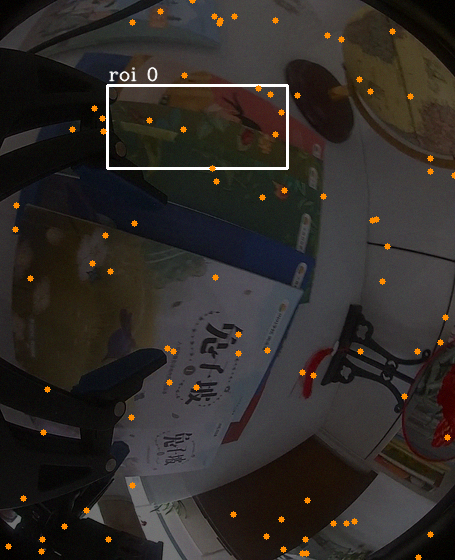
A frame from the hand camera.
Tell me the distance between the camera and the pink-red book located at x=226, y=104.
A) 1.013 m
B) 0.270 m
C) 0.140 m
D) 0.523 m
C

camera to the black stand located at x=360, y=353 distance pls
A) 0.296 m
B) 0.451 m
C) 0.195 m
A

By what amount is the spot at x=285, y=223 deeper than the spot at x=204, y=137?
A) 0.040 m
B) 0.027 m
A

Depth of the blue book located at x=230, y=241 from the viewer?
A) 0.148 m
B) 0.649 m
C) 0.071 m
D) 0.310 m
A

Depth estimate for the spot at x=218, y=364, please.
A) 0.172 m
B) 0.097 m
A

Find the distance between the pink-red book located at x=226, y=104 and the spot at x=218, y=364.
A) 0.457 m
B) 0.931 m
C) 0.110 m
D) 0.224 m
D

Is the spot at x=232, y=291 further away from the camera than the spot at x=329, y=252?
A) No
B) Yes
A

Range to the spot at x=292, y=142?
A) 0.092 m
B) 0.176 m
B

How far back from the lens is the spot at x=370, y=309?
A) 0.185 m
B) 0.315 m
B

